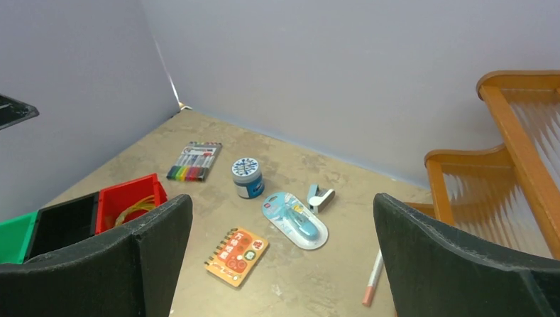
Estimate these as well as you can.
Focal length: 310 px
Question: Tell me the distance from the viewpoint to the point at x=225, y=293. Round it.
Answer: Approximately 53cm.

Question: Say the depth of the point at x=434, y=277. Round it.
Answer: Roughly 9cm.

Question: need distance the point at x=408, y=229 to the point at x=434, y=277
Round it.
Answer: Estimated: 2cm.

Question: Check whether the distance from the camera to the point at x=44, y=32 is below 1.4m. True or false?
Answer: true

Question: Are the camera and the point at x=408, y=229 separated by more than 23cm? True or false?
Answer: false

